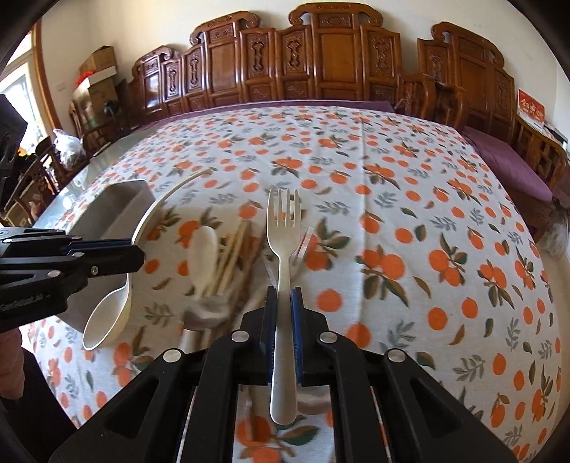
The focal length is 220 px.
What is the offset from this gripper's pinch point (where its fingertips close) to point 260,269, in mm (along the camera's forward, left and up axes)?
(68, 22, 10)

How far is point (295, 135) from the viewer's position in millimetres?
395

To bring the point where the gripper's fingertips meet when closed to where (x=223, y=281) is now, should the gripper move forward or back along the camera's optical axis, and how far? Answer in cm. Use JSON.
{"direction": "forward", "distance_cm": 6.2}

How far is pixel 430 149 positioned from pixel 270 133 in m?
0.33

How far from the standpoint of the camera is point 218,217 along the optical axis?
0.25m

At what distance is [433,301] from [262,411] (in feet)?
0.53

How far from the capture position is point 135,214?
8.61 inches

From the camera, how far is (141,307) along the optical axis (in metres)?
0.18

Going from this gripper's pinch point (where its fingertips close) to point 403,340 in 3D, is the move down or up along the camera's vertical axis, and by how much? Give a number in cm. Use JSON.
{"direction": "down", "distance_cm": 4.0}

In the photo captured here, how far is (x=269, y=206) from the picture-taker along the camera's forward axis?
175mm

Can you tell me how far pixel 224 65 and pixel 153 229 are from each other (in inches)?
53.26

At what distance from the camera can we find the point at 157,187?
0.33 m

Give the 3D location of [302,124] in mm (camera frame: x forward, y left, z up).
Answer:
(435, -42, 254)

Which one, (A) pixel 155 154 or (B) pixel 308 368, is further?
(A) pixel 155 154

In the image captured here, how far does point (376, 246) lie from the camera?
0.20 metres

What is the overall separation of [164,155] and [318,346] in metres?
0.52

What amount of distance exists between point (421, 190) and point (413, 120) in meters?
0.37

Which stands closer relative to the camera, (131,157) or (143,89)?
(131,157)

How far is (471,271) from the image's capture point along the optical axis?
0.16m

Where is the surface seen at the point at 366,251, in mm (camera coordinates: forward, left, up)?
(197, -78, -10)

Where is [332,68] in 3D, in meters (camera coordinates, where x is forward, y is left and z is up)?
(0.894, -0.264, 0.930)

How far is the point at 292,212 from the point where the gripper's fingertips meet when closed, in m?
0.07

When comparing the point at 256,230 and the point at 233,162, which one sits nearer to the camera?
the point at 256,230

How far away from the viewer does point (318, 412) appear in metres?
0.11

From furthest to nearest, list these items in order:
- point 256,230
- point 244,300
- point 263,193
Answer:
point 263,193
point 256,230
point 244,300

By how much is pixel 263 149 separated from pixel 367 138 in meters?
0.20

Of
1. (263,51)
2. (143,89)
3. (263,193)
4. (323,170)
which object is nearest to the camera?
(263,193)
